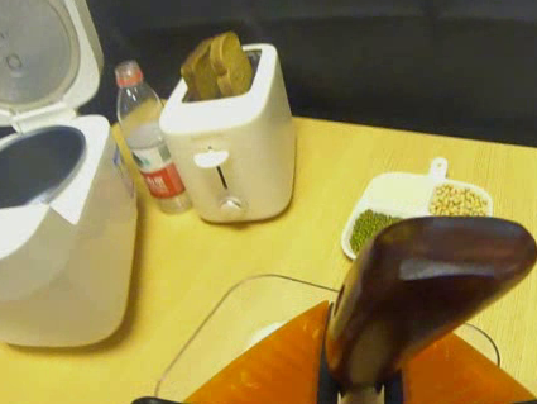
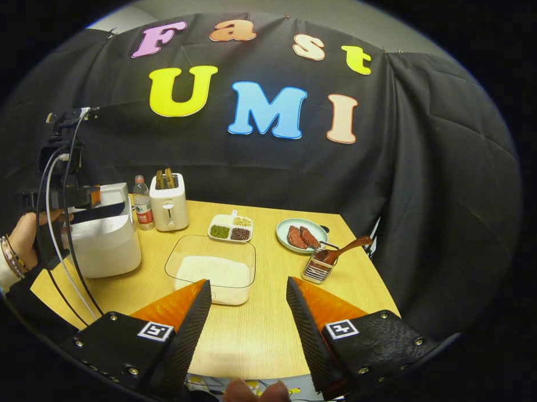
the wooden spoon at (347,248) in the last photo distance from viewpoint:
43.1 centimetres
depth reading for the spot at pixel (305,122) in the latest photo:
75.2 centimetres
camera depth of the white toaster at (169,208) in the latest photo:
50.0 centimetres
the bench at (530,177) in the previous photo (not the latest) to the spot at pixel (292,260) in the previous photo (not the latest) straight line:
31.8 centimetres
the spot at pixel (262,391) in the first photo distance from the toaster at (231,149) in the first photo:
32.2 centimetres
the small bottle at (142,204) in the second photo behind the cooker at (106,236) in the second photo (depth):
22.8 centimetres
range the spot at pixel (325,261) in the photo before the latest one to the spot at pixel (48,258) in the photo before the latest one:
27.1 centimetres
